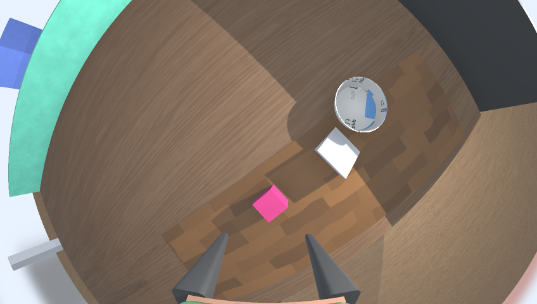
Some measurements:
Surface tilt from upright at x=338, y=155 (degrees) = 51
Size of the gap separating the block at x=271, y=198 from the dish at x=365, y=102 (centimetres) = 14.0
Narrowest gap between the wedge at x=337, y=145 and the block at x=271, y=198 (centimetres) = 8.5
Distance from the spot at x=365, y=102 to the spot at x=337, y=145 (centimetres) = 8.9
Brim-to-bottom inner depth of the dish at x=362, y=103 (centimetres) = 3.0
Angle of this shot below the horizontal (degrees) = 82
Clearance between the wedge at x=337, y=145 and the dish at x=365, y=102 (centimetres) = 1.1
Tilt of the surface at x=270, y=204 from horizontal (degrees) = 0
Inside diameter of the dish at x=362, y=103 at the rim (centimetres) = 8.1
